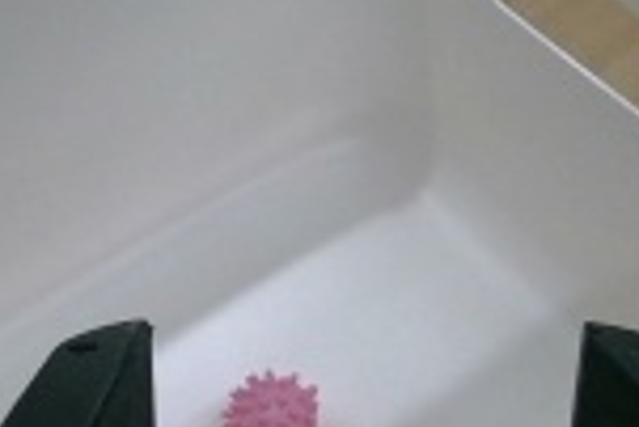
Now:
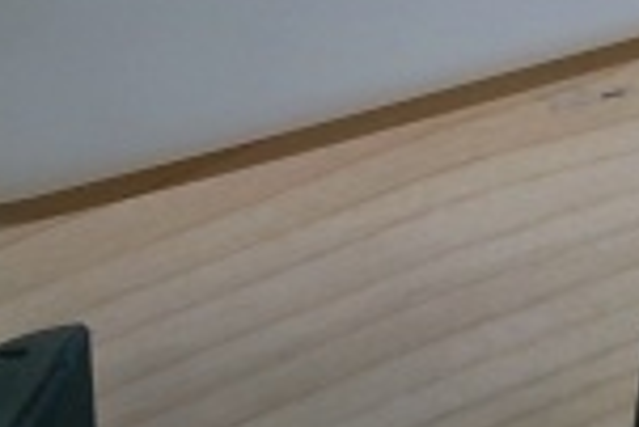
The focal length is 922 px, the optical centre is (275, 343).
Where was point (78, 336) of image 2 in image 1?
on the gripper
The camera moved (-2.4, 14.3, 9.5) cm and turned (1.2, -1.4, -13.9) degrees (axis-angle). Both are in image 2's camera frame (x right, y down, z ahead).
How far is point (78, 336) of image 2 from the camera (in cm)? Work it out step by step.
Match in image 1: it moves with the camera, so can't triangulate
Estimated depth ≈ 9.6 cm
